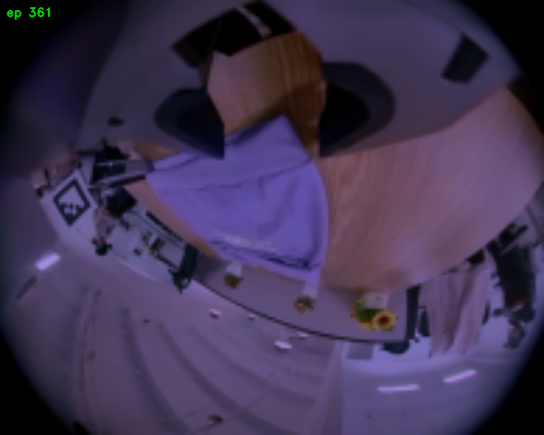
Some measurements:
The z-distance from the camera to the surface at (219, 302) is 530.1 cm.
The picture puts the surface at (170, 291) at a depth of 379.3 cm.
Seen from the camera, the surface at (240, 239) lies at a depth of 34.4 cm.
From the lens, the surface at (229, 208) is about 22.4 cm away.
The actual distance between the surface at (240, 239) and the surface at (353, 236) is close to 27.1 cm.
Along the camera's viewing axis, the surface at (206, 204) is 23.6 cm out.
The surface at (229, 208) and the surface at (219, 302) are 695.4 cm apart.
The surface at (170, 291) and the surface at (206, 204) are 589.1 cm apart.
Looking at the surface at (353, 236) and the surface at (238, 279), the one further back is the surface at (238, 279).
